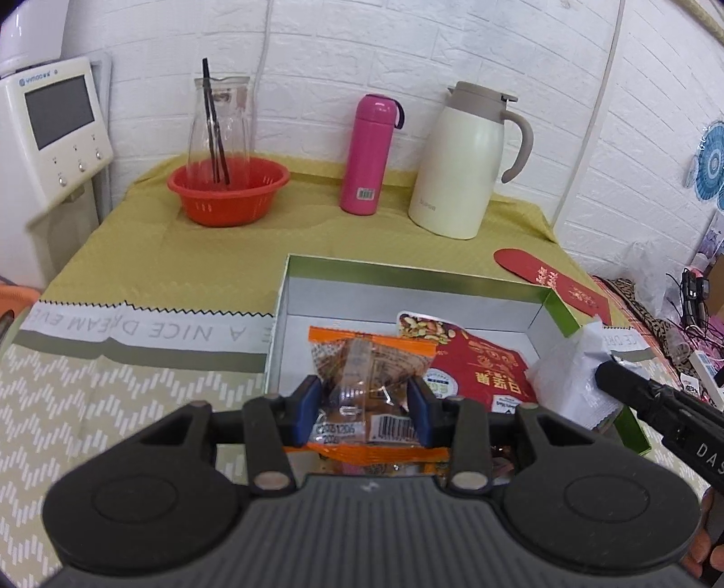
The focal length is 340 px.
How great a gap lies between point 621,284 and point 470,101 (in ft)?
2.397

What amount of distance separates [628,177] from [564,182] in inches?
9.16

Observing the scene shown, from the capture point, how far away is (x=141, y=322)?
10.61 inches

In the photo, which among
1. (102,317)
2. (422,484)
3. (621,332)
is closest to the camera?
(422,484)

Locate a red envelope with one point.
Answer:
(552, 281)

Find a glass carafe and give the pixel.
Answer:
(222, 122)

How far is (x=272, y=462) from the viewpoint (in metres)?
0.065

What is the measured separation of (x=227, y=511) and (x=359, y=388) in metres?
0.097

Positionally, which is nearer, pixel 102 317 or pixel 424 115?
pixel 102 317

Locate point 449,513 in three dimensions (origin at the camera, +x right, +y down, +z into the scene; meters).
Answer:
(0.014, 0.039, 0.051)

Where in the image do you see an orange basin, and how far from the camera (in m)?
[229, 192], 0.382 m

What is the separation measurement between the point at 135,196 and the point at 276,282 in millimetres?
358

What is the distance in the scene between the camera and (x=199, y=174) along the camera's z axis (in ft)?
1.355

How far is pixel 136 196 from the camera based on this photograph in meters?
0.458

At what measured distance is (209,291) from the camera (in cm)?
32.6

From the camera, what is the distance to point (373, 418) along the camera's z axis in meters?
0.135

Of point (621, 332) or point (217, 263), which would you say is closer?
point (217, 263)

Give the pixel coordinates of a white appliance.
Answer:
(54, 131)

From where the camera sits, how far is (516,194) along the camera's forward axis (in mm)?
654

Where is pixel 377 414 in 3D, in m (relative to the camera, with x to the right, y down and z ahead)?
(0.002, 0.048, 0.136)

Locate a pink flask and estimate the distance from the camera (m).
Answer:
[369, 154], 0.491 m

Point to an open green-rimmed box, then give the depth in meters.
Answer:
(407,272), 0.303 meters

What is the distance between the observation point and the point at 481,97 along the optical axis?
1.400ft
